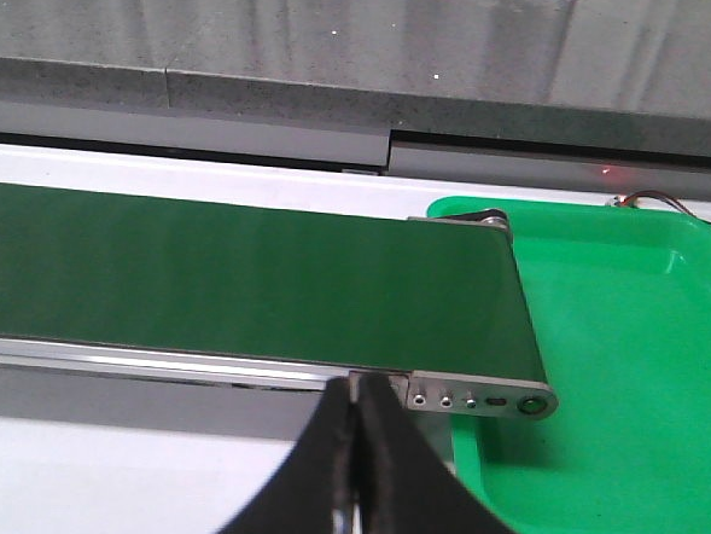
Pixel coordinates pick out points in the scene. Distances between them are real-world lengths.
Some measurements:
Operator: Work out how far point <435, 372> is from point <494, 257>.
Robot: 12.1 cm
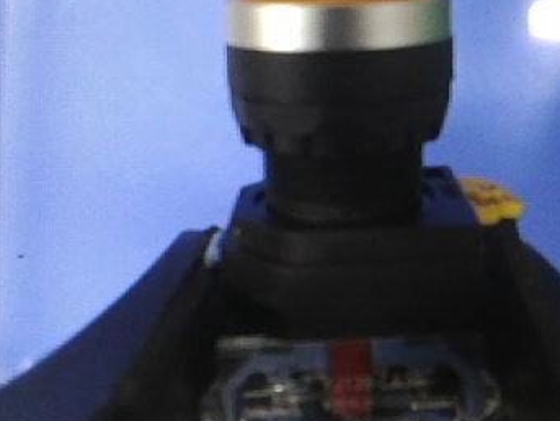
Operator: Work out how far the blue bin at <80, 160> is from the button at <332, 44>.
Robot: 15.7 cm
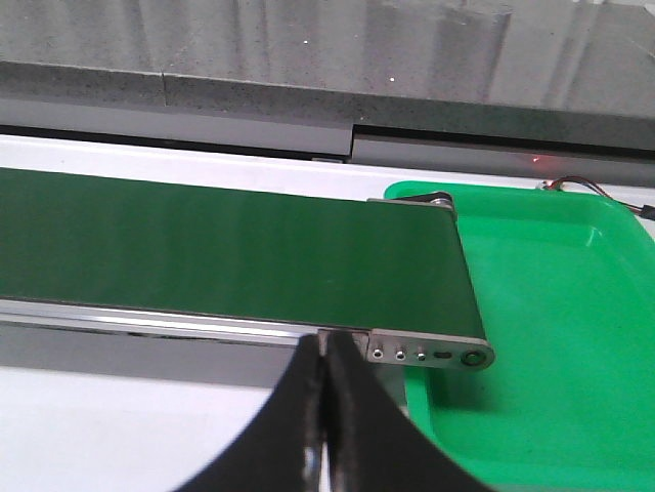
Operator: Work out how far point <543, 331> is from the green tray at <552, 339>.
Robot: 1.0 cm
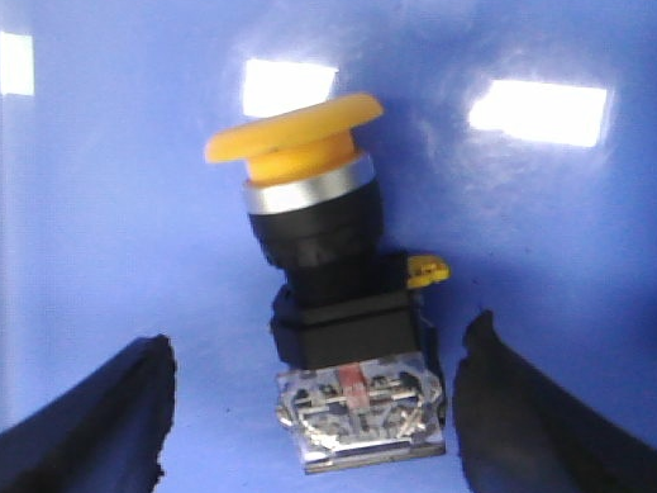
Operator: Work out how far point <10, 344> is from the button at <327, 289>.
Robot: 10.1 cm
